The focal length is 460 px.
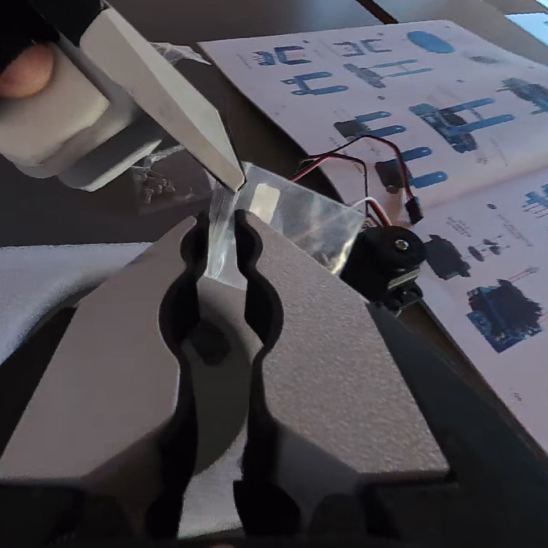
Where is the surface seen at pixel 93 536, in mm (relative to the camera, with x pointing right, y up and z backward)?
(-23, -32, -56)

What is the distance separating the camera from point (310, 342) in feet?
0.287

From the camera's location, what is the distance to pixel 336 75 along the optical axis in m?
0.352

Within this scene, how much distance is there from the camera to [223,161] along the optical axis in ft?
0.470

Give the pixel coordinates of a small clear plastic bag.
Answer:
[303, 219]

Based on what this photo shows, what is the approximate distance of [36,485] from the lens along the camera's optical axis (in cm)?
6.1

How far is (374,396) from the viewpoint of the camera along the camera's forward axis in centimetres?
7.9

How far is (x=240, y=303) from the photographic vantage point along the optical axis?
0.657ft

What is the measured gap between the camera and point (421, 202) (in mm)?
284

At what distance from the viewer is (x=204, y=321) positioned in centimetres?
19.8
